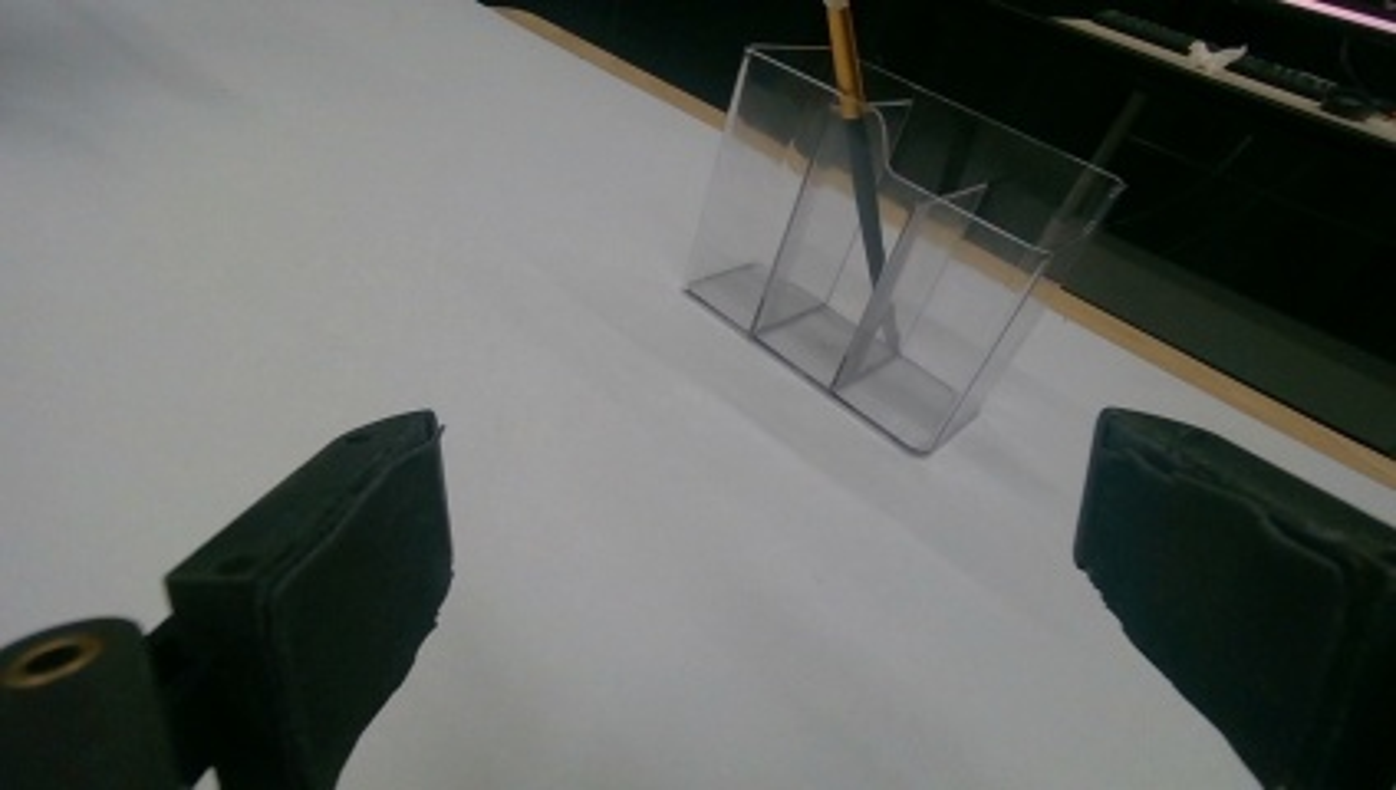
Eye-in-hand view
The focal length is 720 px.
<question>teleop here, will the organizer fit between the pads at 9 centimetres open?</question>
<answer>no</answer>
